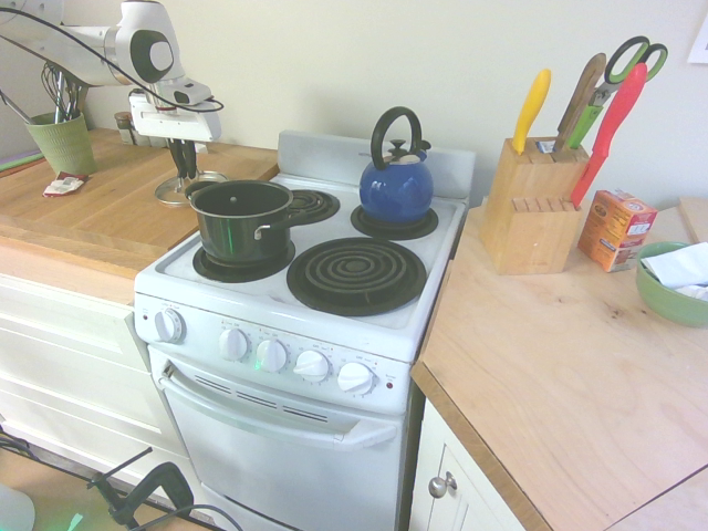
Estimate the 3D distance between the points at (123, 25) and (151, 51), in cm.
5.7
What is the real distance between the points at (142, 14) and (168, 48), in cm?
6.2
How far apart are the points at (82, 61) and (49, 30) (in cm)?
19.2
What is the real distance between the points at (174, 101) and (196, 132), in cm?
7.0
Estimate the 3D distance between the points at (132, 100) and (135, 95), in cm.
1.6
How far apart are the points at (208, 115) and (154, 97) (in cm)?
10.5
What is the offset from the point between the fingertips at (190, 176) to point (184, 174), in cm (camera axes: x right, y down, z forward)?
-1.0, -0.3, -1.2
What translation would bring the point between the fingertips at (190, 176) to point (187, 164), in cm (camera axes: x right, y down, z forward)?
0.5, -2.0, -3.2
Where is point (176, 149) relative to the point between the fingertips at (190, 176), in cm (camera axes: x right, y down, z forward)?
-1.5, -4.9, -4.5
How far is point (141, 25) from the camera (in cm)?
74.2
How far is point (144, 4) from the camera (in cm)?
76.1
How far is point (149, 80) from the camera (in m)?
0.761
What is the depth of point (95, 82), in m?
0.766
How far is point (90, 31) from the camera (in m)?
0.728
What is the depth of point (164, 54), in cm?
77.2
